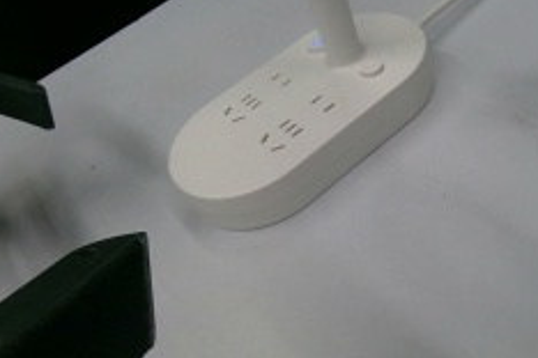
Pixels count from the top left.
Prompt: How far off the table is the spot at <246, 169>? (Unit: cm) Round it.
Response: 3 centimeters

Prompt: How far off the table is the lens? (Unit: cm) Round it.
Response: 20 centimeters

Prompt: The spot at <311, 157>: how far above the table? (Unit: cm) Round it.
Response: 3 centimeters

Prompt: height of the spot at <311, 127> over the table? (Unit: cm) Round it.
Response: 3 centimeters

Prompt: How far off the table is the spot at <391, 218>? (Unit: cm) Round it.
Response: 0 centimeters

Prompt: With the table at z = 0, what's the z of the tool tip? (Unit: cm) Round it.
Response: 11 centimeters

